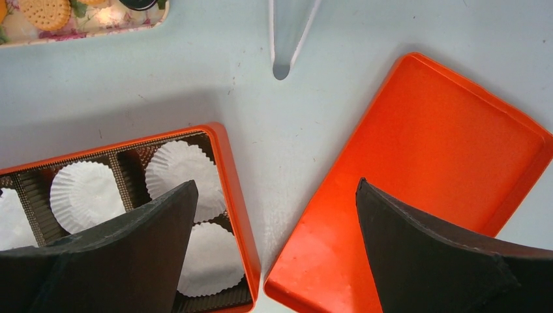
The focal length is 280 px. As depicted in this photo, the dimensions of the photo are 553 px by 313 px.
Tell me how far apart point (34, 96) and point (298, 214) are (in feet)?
1.071

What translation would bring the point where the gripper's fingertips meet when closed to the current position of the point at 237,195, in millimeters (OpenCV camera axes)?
(-44, 25, 159)

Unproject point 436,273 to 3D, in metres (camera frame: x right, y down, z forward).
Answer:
(0.042, 0.031, 0.075)

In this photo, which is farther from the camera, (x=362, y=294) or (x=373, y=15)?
(x=362, y=294)

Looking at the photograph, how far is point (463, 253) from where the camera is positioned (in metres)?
0.064

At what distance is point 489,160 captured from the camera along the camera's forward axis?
0.317 metres

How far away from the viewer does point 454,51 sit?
0.974 feet

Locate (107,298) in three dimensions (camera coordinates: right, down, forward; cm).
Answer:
(-4.4, 3.6, 7.1)

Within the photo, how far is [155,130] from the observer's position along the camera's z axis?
0.317 m

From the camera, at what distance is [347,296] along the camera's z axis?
0.348m

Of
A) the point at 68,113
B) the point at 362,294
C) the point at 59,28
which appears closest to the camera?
the point at 59,28

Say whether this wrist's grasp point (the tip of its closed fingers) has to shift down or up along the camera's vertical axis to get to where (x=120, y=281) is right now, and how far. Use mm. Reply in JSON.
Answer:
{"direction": "down", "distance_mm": 18}

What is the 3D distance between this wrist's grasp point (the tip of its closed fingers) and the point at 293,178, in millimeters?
176

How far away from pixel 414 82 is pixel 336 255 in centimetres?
21.7

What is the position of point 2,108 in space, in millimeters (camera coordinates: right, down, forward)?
(-311, -54, 314)

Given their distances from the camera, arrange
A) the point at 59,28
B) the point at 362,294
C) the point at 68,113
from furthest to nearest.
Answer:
the point at 362,294 → the point at 68,113 → the point at 59,28

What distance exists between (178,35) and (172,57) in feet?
0.078

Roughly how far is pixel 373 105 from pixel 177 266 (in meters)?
0.259

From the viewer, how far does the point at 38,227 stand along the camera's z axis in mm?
293

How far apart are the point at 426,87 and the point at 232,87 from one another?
210 mm

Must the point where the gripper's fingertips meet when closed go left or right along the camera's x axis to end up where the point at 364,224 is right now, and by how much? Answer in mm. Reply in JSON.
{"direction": "right", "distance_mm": 43}

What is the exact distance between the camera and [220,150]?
0.273 m

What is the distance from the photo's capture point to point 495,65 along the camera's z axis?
29.9 cm

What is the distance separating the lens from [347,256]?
339 millimetres

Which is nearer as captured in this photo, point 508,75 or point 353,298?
point 508,75

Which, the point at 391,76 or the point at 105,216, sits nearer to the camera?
the point at 391,76

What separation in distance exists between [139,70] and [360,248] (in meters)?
0.324
